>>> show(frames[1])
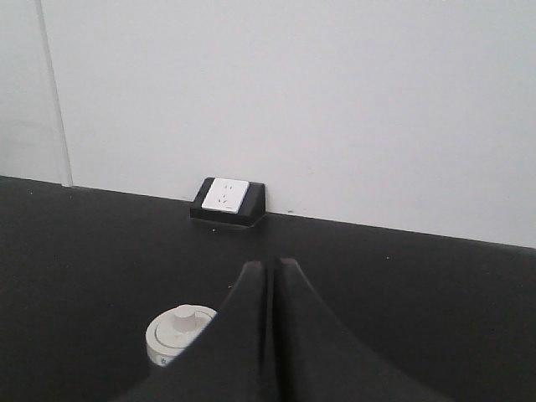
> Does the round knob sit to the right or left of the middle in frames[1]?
left
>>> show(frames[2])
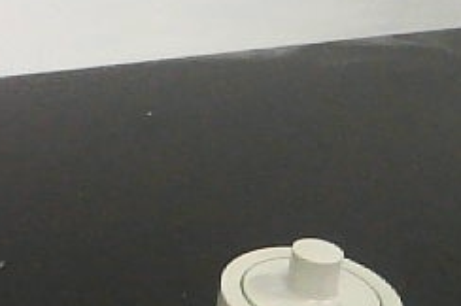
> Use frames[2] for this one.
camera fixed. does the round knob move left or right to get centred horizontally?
left
